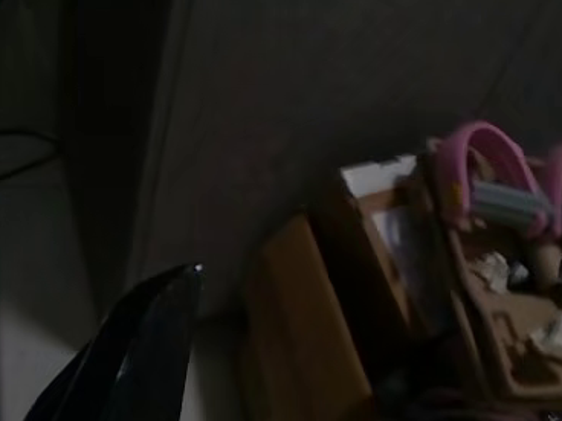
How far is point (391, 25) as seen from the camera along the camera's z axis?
624mm

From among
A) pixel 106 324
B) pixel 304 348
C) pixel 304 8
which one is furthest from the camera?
pixel 304 348

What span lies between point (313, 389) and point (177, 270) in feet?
2.03

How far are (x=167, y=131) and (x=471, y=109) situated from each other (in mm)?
395

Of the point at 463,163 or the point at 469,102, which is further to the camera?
the point at 469,102

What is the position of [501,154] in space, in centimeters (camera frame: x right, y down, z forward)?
(23.8, -6.0, 64.7)

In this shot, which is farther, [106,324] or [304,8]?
[304,8]

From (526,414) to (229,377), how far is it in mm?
525

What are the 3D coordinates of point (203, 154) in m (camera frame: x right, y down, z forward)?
(-0.083, -0.062, 0.682)

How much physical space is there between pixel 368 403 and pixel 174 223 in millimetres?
311

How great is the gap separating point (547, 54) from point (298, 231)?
388 mm

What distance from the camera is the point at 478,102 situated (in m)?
0.78

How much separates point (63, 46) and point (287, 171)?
47.1 centimetres

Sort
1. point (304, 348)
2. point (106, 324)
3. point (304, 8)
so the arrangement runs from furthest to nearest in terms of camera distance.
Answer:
point (304, 348)
point (304, 8)
point (106, 324)

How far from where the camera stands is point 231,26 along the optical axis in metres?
0.56

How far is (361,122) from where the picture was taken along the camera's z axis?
73.2cm

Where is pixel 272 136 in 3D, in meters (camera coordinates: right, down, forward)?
(-0.008, -0.084, 0.697)

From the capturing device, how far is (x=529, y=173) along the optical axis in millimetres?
655

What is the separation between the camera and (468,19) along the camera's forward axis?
0.66 metres

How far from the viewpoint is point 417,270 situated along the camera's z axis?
2.236ft

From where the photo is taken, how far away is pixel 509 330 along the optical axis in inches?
24.97

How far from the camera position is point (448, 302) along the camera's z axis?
63.5 cm
